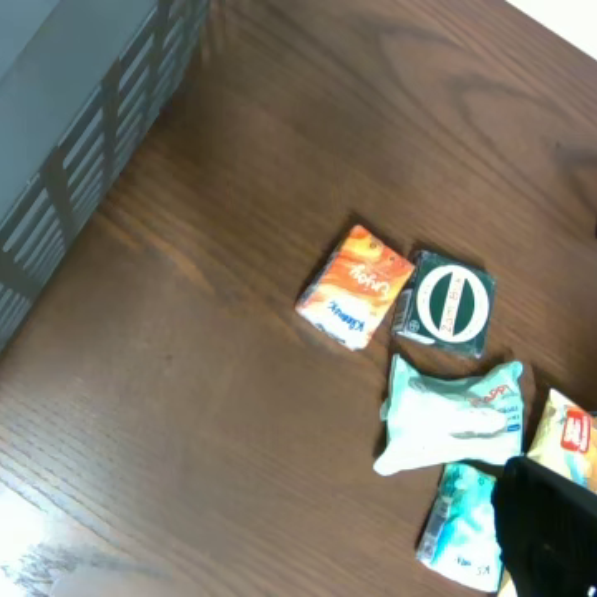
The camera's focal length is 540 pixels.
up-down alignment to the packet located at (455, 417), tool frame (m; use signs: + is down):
0.161
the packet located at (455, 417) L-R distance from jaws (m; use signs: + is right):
0.154
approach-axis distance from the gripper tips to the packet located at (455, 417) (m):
0.223
